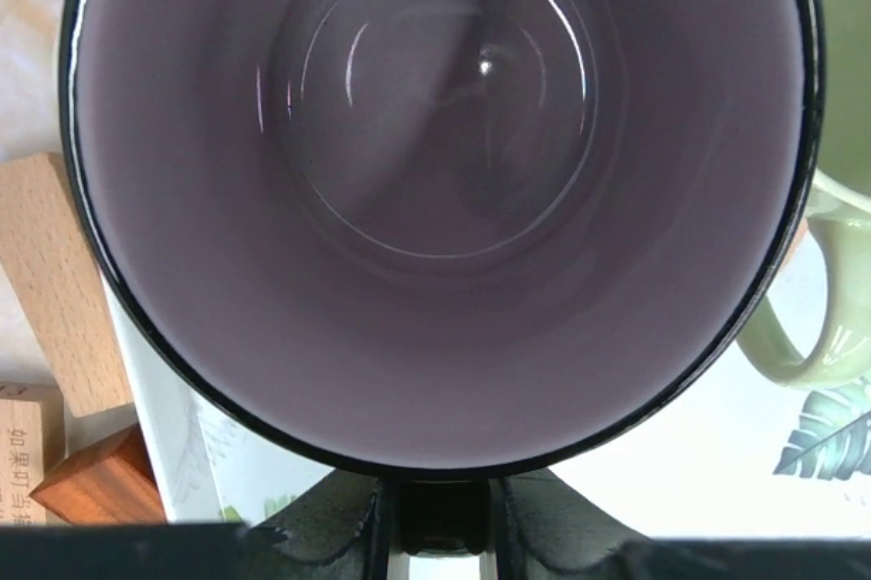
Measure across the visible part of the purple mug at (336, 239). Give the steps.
True size ≈ 8.8 cm
Edge pixels: (90, 239), (790, 239)
Size in pixels = 790 - 90 = 700 px
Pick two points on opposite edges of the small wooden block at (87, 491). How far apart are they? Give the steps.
True size ≈ 3.2 cm
Edge pixels: (43, 504), (152, 473)
Size in pixels = √((152 - 43)² + (504 - 473)²) = 113 px
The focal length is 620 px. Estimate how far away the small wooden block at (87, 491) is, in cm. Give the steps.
Depth = focal length · true size / size in pixels = 620 · 3.2 / 113 = 17.6 cm
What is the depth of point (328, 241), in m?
0.120
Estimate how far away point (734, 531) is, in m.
0.233
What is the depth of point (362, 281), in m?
0.117
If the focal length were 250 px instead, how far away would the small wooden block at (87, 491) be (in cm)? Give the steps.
Depth = focal length · true size / size in pixels = 250 · 3.2 / 113 = 7.1 cm
